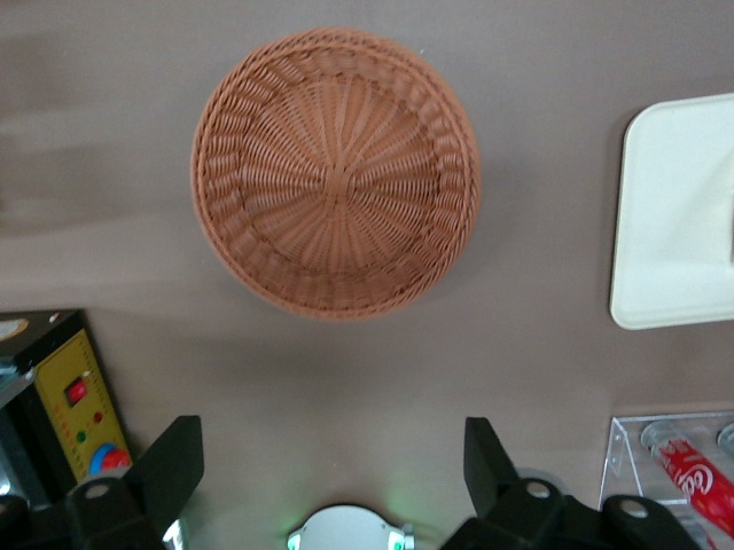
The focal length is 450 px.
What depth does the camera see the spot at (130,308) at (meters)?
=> The camera is separated from the spot at (130,308) by 0.569 m.
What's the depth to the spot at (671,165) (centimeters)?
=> Along the camera's viewing axis, the spot at (671,165) is 48.4 cm out.
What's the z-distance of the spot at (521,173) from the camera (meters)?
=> Measured from the camera, the spot at (521,173) is 0.492 m away.
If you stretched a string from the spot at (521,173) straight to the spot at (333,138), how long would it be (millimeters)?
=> From the spot at (521,173) to the spot at (333,138) it is 210 mm.
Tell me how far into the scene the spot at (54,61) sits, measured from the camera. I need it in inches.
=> In this image, the depth of the spot at (54,61) is roughly 18.0 in.
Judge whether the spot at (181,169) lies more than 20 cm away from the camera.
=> Yes
